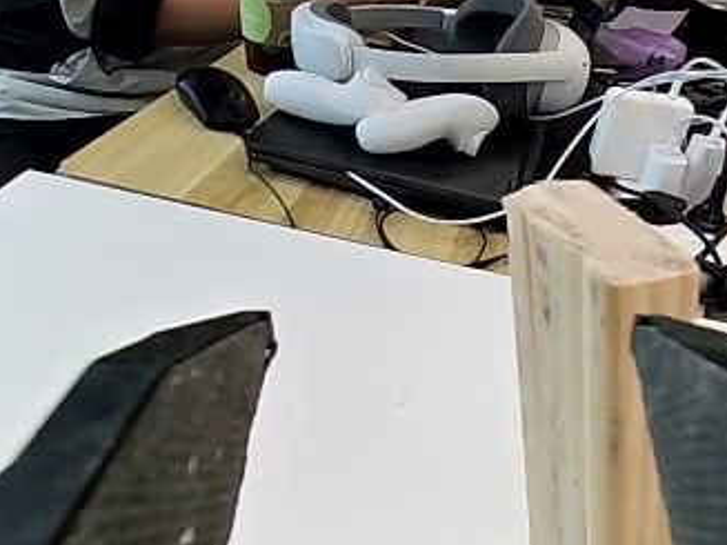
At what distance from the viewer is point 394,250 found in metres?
0.536

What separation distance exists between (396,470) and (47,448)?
0.298 metres

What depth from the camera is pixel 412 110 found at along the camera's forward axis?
596 millimetres

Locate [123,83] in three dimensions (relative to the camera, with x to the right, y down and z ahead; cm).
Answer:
(-32.0, -25.4, 99.1)

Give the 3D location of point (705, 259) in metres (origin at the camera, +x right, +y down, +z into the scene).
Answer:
(0.271, -0.012, 0.505)

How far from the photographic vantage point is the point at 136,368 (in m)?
0.076

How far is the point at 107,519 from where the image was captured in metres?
0.062

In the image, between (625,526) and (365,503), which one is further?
(365,503)

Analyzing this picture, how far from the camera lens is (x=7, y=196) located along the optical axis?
0.543 metres

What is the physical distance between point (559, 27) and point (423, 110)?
210 mm

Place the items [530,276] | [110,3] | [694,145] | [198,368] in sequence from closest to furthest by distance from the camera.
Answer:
1. [198,368]
2. [530,276]
3. [694,145]
4. [110,3]

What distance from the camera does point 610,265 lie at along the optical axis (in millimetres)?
109

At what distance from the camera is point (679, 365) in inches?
3.08

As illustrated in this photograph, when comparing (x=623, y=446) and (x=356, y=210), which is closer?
(x=623, y=446)

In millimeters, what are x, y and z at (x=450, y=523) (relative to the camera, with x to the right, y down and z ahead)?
(42, 124, 322)

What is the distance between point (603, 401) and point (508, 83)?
59.2cm

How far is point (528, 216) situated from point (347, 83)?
20.19 inches

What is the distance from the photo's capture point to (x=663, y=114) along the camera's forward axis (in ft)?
1.888

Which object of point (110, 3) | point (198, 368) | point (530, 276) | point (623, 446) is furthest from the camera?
point (110, 3)

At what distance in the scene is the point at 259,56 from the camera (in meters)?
0.823

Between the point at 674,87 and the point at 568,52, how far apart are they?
12.0 cm

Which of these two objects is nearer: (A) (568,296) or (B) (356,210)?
(A) (568,296)

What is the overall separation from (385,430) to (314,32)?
416 mm
